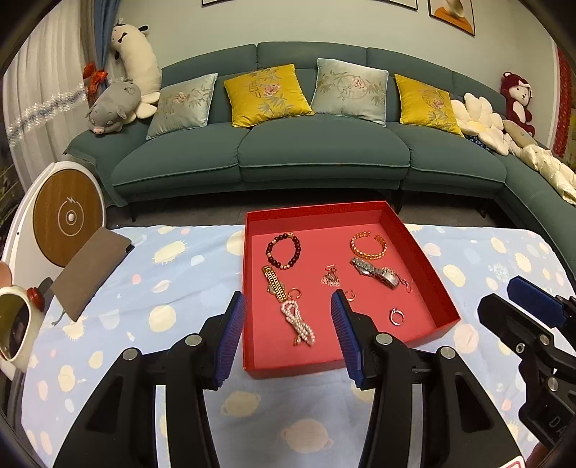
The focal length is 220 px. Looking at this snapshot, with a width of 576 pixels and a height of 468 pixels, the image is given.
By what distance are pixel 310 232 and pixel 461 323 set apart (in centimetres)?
28.3

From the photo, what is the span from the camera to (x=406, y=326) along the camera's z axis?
239mm

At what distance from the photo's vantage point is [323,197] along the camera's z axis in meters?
1.151

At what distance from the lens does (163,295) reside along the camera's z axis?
0.936 ft

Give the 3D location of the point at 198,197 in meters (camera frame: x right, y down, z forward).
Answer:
(-0.536, -0.259, 1.221)

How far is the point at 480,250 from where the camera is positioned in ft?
1.045

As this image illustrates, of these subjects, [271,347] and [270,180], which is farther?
[270,180]

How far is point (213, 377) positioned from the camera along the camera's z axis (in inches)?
2.47

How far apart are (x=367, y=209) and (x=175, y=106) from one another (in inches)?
47.31

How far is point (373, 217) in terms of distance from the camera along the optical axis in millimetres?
373

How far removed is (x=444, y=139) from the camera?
0.816m

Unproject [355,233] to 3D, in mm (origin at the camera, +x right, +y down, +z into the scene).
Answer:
(111, -14, 366)

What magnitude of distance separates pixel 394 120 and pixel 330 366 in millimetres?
1313

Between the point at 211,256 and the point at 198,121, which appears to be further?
the point at 198,121

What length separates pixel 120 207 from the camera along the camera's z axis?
1.183 meters

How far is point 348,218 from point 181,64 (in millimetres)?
1579

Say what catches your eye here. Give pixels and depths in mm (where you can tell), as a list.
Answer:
- white mug (16, 326)
- silver watch (376, 272): 292 mm
- gold bangle (368, 246)
- brown notebook (89, 268)
- teal sofa (317, 151): 780 mm
- round white appliance (64, 216)

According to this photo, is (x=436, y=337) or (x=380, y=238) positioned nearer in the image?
(x=436, y=337)
